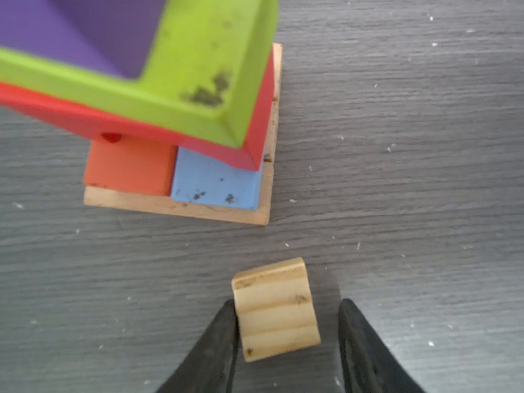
Which direction should the plain tan cube at 271,288 be nudged, left or right, to bring it sideways toward the orange block at 131,165 in the picture? left
If the picture were mirrored horizontally, on which side of the plain tan cube at 271,288 would the orange block at 131,165 show up, left or right? right
If a level laser beam moves downward across the image from its top, which of the plain tan cube at 271,288 or the blue block at 208,182 does it cross first? the blue block
